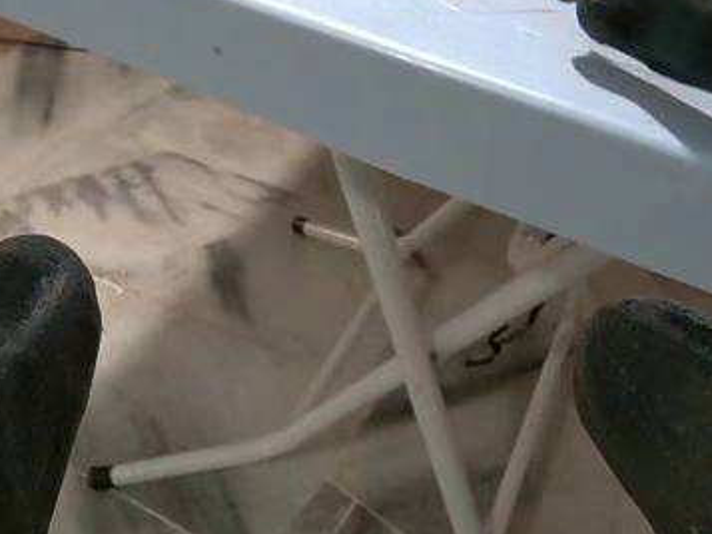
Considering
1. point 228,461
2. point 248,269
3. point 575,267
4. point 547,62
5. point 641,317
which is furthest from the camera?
point 248,269

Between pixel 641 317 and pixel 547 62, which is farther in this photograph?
pixel 547 62

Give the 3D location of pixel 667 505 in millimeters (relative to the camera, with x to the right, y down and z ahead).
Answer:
(33, 26, 89)

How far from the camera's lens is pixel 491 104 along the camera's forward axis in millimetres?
224

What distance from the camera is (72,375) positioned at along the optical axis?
9.0 cm

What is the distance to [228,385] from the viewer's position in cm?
99.7

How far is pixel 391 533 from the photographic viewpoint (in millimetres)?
912

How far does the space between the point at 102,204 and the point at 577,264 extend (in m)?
0.852

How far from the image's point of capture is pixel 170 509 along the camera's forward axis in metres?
0.896

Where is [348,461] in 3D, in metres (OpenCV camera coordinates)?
(-0.010, 0.230, 0.958)

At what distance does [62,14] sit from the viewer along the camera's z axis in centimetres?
27.5

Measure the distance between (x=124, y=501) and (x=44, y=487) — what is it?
0.879m

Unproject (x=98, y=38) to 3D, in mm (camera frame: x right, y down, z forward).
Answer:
(-90, -80, 275)

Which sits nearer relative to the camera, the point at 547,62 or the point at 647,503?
the point at 647,503

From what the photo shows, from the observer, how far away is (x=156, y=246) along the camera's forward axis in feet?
3.774

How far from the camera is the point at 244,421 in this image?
0.967 meters

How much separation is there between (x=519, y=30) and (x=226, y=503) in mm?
776

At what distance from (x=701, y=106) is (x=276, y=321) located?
2.910 feet

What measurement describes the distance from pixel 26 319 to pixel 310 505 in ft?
2.899

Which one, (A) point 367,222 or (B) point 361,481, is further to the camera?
(B) point 361,481

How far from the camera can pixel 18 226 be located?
1.146 meters

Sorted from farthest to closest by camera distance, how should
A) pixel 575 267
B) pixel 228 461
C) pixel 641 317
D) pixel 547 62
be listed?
pixel 228 461 > pixel 575 267 > pixel 547 62 > pixel 641 317
